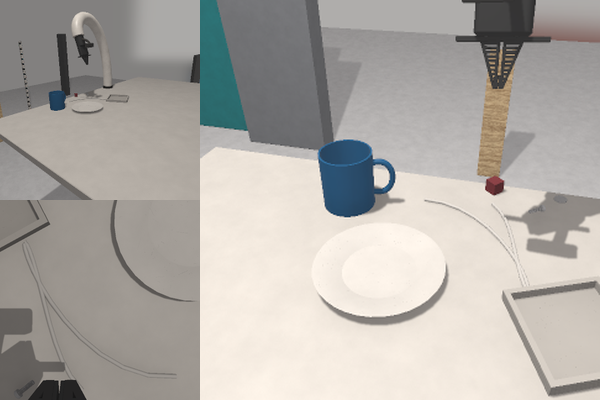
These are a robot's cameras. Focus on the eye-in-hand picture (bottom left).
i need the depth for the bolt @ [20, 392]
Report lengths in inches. 13.5 in.
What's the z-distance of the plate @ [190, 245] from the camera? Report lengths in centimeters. 33.6 cm.
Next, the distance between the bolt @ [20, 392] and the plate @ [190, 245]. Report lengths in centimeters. 27.5 cm.
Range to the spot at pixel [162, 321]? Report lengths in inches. 13.6 in.
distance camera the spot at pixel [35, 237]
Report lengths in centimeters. 33.9 cm.
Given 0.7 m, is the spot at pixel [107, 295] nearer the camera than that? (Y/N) Y.
